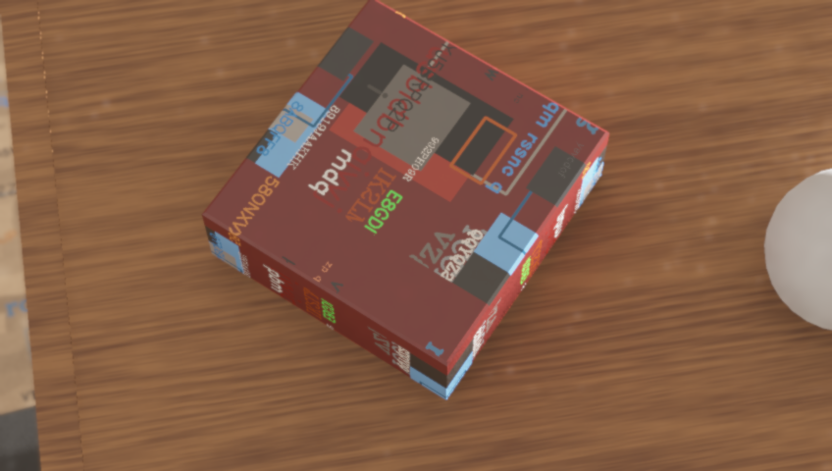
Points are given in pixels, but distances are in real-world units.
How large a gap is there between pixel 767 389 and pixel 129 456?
0.553 feet

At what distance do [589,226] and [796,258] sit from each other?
0.064 metres

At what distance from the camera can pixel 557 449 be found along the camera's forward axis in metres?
0.478

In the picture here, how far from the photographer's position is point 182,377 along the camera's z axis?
1.596 feet

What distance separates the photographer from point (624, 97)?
520 millimetres

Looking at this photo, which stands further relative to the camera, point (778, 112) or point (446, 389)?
point (778, 112)

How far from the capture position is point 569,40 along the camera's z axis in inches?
20.78

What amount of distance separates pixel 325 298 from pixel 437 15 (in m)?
0.103

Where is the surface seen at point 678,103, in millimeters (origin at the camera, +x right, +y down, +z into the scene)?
(74, -37, 519)

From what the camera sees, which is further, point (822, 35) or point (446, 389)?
point (822, 35)

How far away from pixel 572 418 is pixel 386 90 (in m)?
0.100

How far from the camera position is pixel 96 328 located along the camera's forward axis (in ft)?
1.615

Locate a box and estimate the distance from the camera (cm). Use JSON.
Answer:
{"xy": [406, 195], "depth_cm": 47.7}

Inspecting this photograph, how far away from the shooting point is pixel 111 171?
511mm

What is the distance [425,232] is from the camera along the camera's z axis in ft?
1.553

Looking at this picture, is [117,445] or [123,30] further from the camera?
[123,30]

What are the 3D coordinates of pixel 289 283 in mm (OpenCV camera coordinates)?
(-33, 12, 480)

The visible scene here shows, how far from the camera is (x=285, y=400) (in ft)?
1.587
